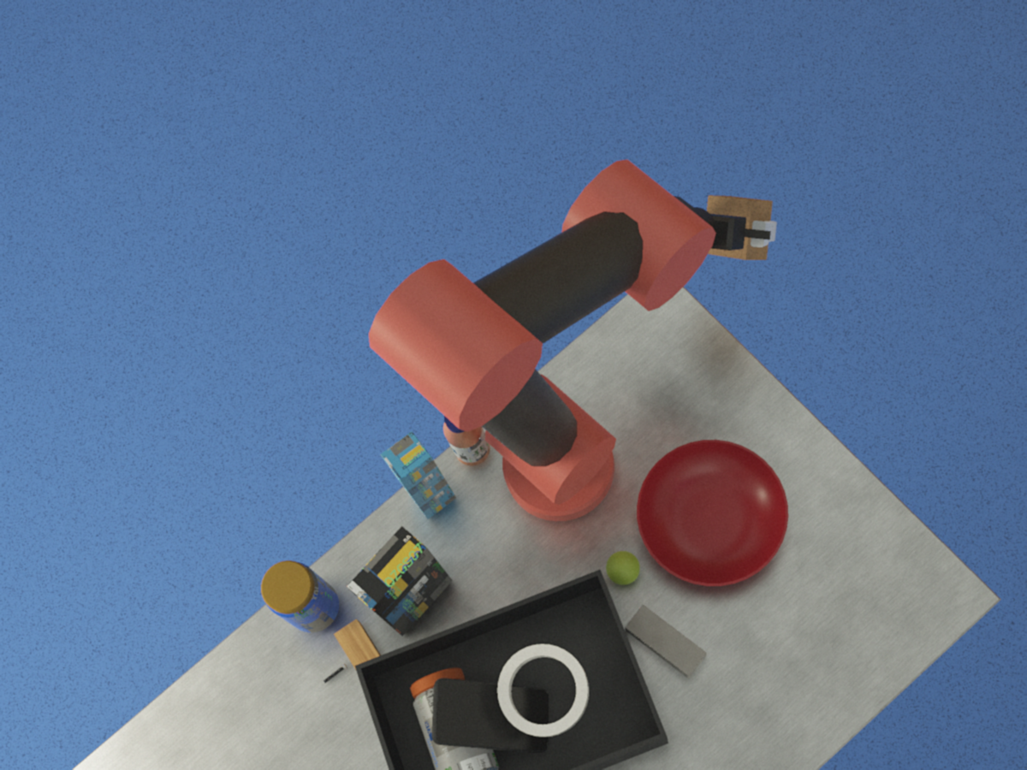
Query: How far is the box near (400, 581) from the block near (356, 642)? (Unit: meters)
Result: 0.17 meters
Query: Is the box near (400, 581) more remote from the camera than pixel (846, 216)? True or false?
Result: False
Query: 0.77 meters: is the block near (356, 642) farther than that from the camera? True or false?
Result: True
